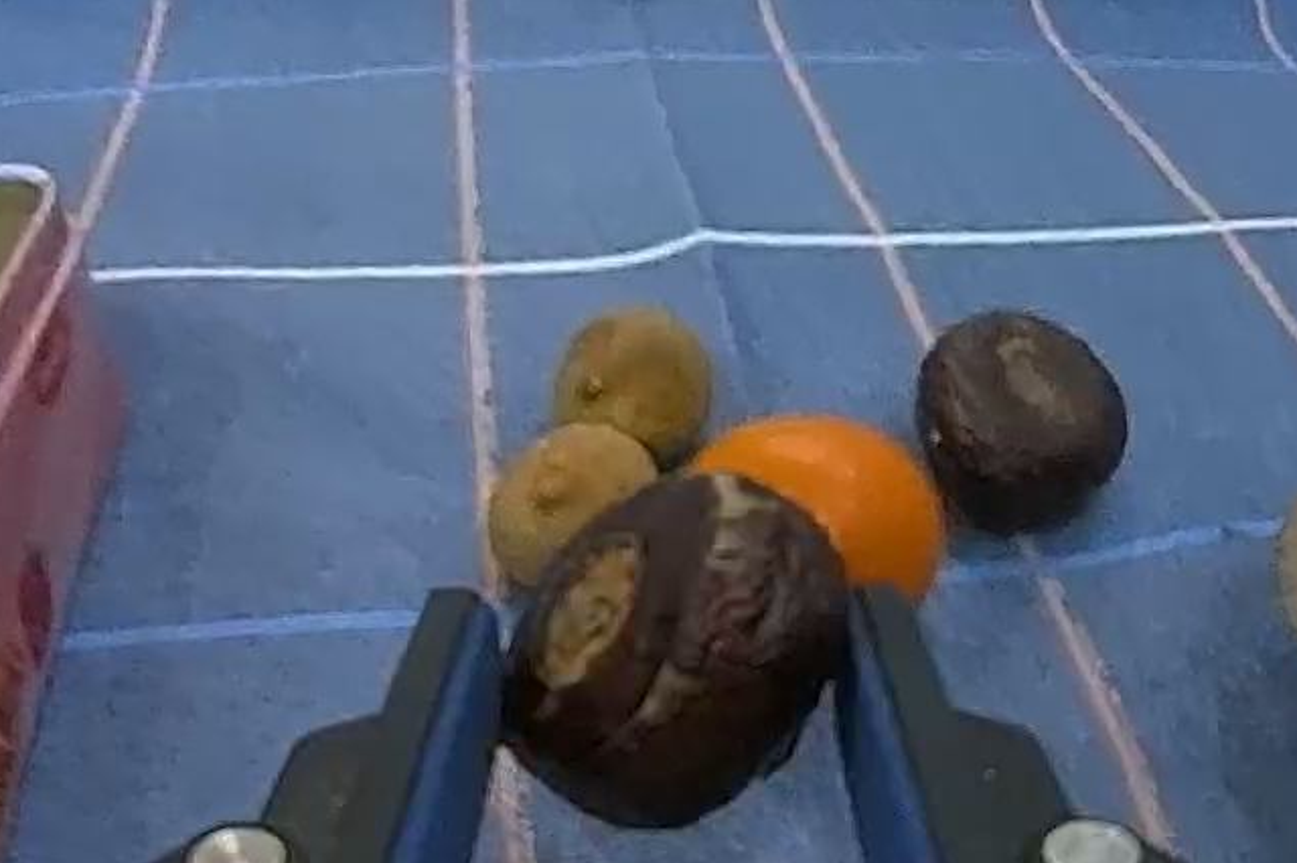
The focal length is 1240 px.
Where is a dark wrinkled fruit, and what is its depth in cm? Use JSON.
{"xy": [671, 643], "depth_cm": 10.5}
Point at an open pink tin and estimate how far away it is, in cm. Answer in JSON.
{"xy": [3, 547], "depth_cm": 15.6}
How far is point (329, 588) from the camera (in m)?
0.18
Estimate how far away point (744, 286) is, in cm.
25.2
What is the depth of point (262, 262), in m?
0.25
